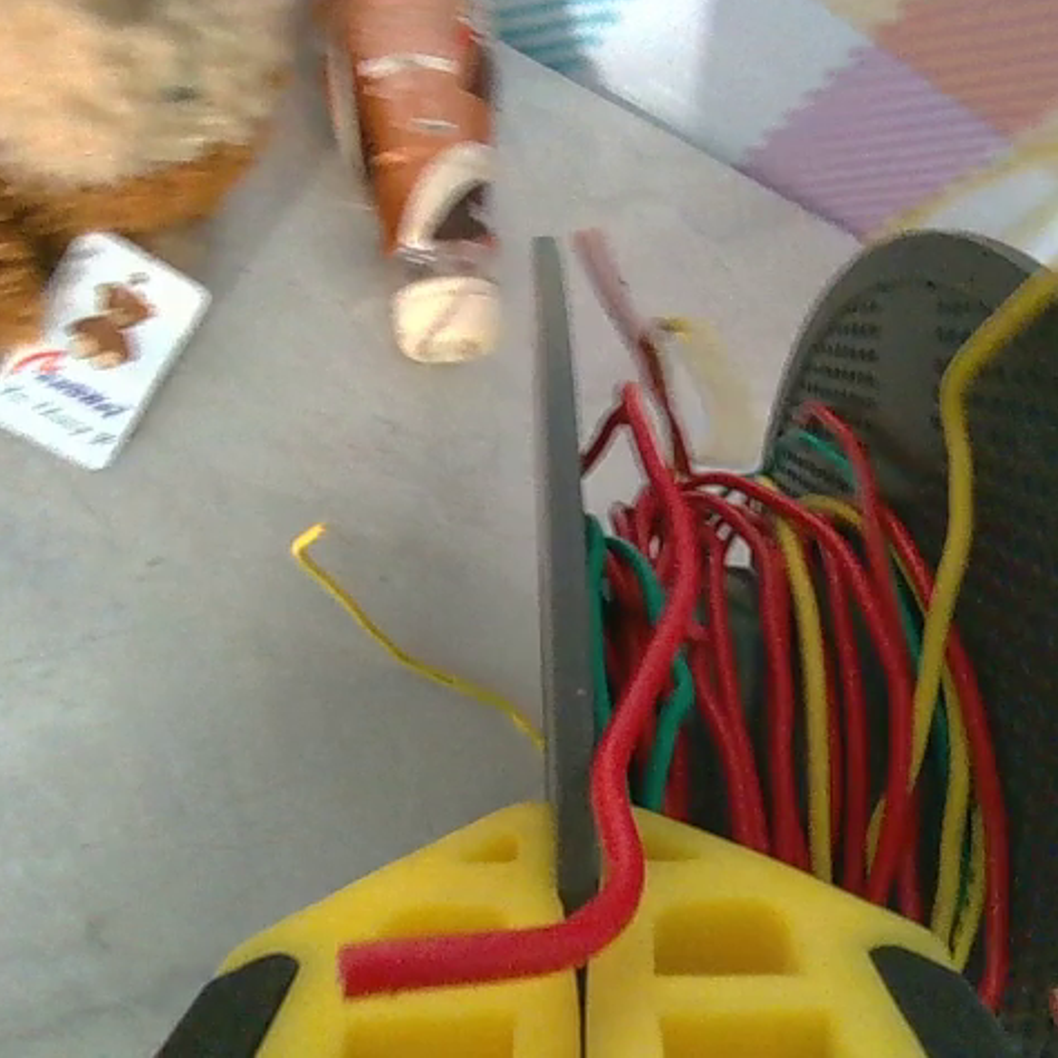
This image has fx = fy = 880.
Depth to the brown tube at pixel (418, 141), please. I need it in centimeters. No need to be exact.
26
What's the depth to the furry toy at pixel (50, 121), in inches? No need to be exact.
7
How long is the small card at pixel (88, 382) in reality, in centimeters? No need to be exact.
6
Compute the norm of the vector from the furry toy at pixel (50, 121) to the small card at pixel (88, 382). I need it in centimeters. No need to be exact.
7
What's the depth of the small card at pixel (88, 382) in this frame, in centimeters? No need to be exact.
22
